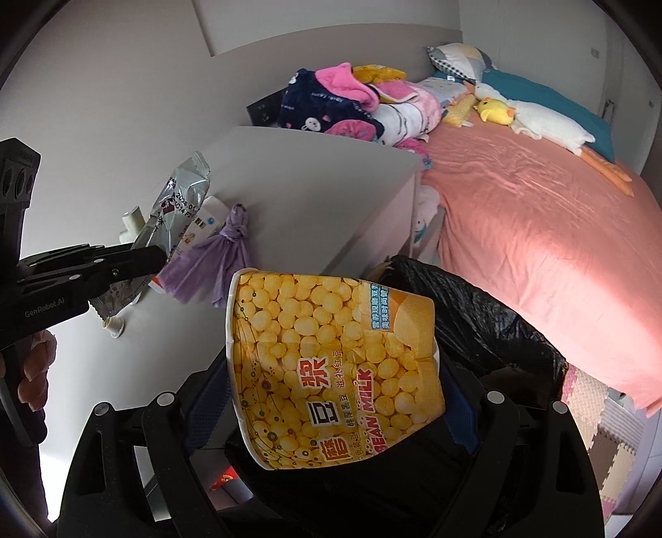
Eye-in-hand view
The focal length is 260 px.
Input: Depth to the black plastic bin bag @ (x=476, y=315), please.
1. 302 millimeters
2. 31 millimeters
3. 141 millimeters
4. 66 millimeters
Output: 1
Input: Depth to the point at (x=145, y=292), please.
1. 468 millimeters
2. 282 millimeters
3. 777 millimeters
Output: 2
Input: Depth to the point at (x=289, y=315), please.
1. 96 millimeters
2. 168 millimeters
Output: 1
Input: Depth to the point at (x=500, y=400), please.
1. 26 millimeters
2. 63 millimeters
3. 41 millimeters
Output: 2
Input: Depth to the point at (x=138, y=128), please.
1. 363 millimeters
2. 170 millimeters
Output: 1
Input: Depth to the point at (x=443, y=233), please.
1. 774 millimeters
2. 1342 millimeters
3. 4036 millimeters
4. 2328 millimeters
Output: 1
